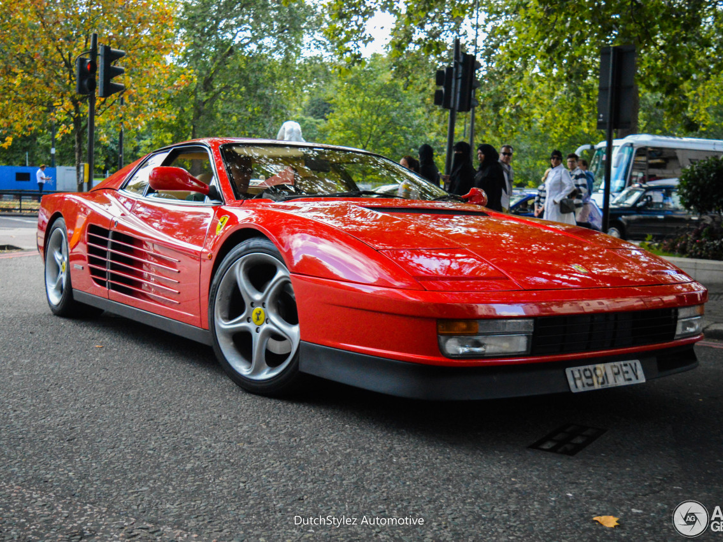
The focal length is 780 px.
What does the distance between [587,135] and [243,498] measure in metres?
44.8

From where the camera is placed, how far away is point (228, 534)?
7.20ft

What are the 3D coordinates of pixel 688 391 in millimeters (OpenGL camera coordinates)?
(1720, -634, -4116)

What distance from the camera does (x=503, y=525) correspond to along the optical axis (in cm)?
230

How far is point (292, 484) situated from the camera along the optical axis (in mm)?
2585

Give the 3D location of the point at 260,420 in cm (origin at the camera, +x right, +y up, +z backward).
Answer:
(-43, -63, -330)

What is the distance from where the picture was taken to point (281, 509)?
2382 mm

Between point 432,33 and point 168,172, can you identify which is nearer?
point 168,172

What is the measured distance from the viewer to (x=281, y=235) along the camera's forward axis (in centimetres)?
354

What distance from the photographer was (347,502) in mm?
2453

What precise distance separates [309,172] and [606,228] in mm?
4919

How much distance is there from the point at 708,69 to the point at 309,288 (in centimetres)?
1731

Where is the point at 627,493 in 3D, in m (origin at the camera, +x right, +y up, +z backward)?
(0.88, -0.74, -2.58)

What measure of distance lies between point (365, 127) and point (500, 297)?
1702 inches

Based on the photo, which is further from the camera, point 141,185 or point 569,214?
point 569,214

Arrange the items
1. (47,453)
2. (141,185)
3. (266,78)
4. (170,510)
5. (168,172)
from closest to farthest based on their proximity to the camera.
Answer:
1. (170,510)
2. (47,453)
3. (168,172)
4. (141,185)
5. (266,78)

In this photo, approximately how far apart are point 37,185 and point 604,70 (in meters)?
35.0

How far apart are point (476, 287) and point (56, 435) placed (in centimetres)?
173

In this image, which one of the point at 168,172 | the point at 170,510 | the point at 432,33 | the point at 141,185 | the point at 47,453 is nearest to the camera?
the point at 170,510

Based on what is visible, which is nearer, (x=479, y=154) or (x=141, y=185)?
(x=141, y=185)

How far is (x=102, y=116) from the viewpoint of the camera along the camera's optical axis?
2514cm

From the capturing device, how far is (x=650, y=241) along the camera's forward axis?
47.3ft

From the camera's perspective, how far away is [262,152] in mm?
4521
